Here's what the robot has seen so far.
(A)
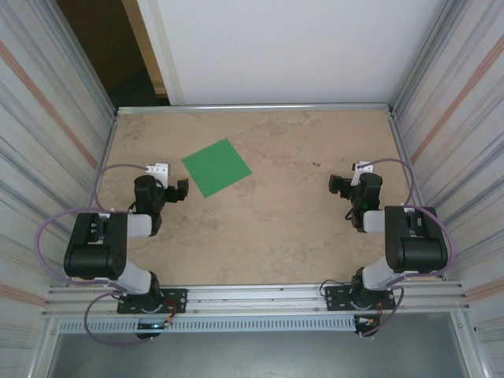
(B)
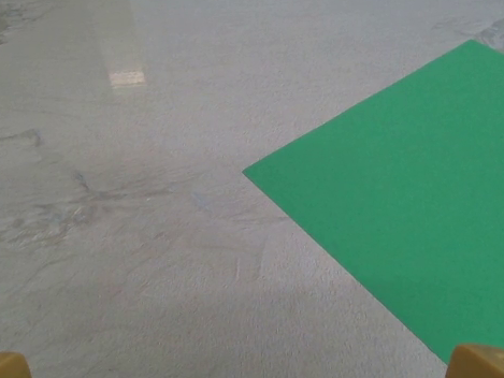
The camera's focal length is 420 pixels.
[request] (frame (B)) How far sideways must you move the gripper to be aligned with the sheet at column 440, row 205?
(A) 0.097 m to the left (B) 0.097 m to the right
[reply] (B) 0.097 m to the right
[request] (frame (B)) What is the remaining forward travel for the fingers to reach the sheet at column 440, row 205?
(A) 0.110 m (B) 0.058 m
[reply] (A) 0.110 m
